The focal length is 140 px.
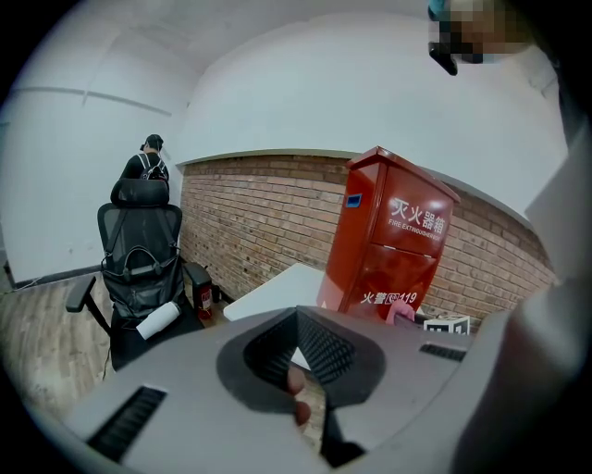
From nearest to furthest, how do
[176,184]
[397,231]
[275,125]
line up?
1. [397,231]
2. [275,125]
3. [176,184]

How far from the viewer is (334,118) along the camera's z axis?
602mm

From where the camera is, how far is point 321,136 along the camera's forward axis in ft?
2.124

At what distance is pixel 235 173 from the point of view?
1.127 metres

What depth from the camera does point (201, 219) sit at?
4.736 feet

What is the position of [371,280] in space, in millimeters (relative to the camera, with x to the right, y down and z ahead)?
(198, 111, 326)

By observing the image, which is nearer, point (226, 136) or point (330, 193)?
point (330, 193)

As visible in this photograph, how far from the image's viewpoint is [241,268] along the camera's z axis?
120.4 centimetres

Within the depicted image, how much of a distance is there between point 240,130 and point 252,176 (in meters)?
0.380

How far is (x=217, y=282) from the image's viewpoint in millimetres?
1424

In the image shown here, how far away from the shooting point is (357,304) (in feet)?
1.112

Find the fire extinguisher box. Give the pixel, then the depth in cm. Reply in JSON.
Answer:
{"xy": [394, 242], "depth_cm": 30.7}

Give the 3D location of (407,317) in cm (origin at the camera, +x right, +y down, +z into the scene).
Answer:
(30.8, 21.7, 28.9)

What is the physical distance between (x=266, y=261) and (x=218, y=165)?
3.577 feet

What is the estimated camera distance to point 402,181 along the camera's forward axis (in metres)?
0.274

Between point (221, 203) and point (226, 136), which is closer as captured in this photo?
point (226, 136)

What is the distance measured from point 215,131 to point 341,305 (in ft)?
5.305

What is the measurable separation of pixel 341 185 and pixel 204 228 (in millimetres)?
1461
